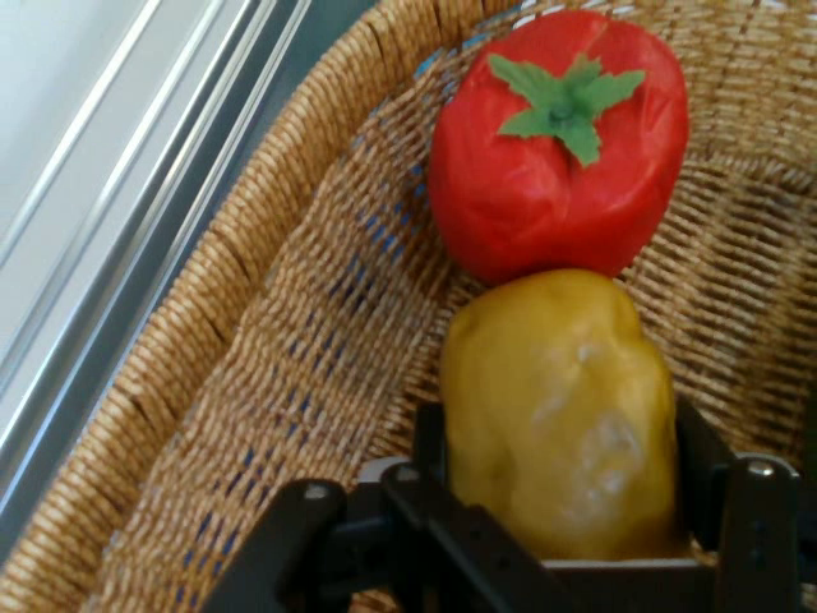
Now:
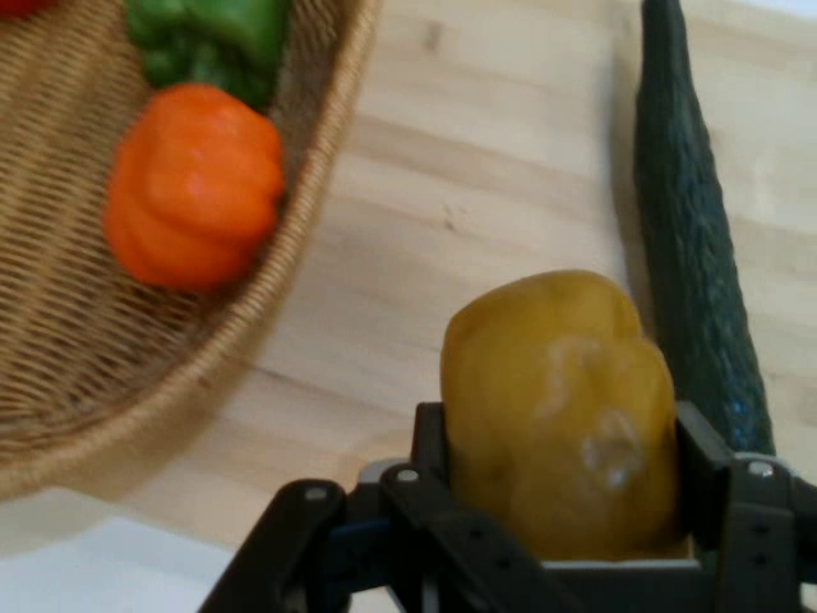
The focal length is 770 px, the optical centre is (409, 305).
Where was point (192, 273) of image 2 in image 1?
out of view
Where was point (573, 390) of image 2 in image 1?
moved
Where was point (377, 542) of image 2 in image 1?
moved
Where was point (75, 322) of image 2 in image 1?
out of view
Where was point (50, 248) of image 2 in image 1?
out of view
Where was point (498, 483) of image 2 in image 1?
moved
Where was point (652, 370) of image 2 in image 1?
moved
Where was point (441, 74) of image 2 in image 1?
out of view
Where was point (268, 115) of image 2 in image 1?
out of view
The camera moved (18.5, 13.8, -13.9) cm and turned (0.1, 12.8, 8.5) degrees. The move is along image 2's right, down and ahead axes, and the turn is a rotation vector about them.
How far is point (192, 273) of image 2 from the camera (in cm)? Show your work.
Match in image 1: out of view, so can't triangulate
Estimated depth ≈ 30.1 cm
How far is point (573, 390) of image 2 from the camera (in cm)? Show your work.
Match in image 1: it moved, so can't triangulate
Estimated depth ≈ 15.3 cm
